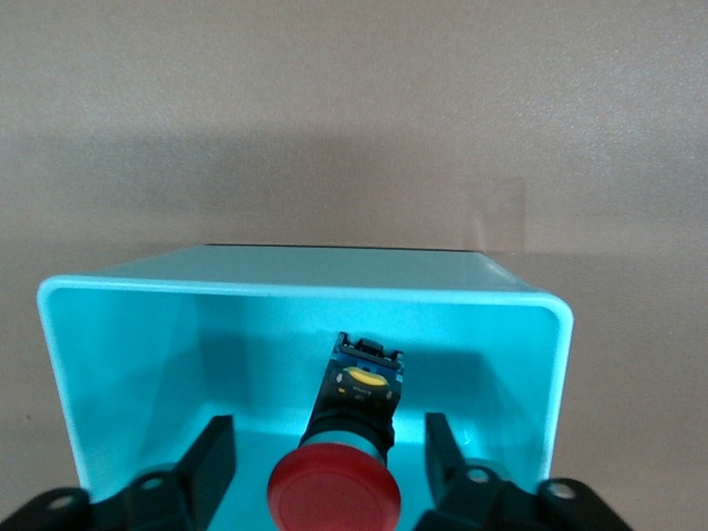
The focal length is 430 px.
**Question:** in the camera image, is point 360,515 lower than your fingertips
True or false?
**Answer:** true

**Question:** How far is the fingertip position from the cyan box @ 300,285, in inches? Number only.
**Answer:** 3.0

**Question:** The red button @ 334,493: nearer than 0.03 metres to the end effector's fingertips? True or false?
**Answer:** false

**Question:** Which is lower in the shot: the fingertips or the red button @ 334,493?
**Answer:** the red button @ 334,493

